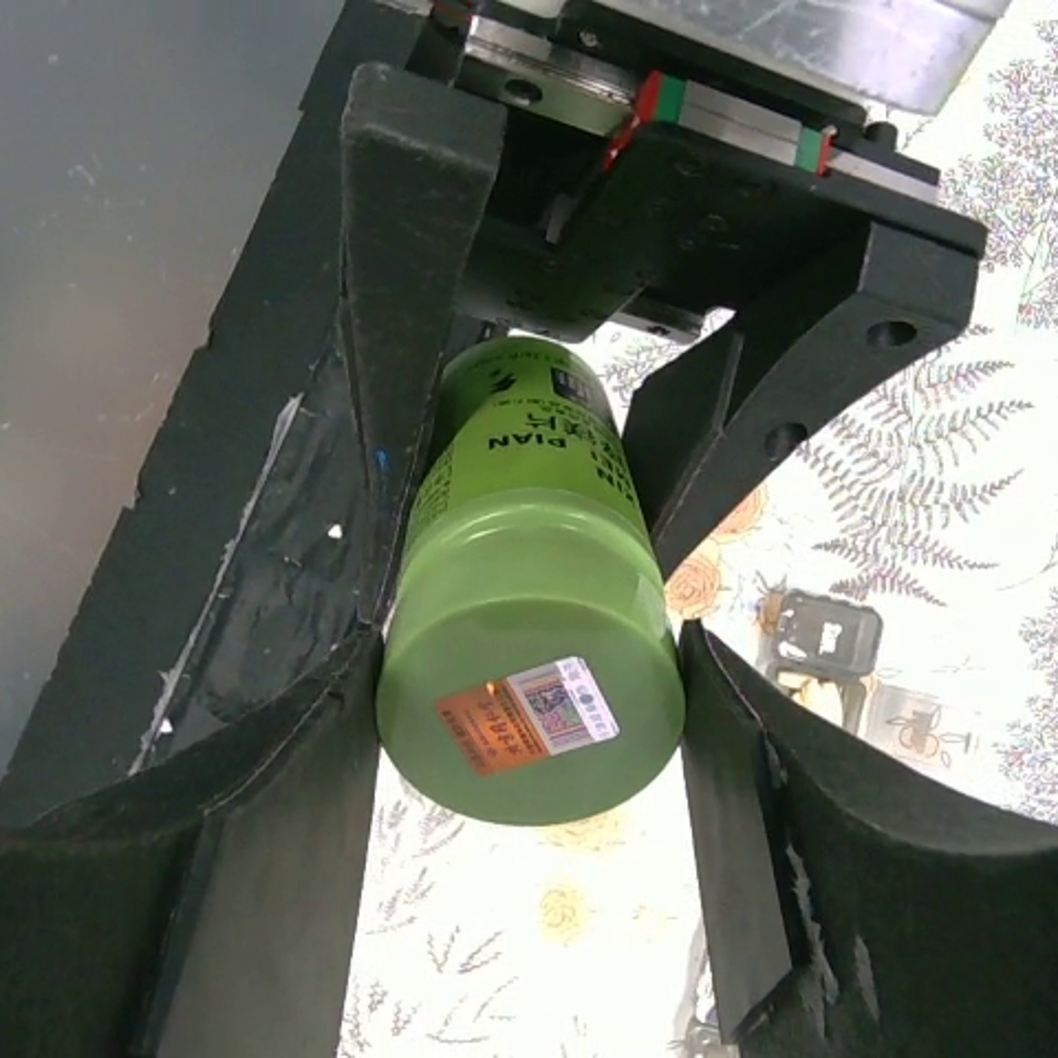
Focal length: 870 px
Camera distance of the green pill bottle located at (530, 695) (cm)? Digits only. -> 13.2
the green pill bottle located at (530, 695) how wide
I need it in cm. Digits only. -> 4.4
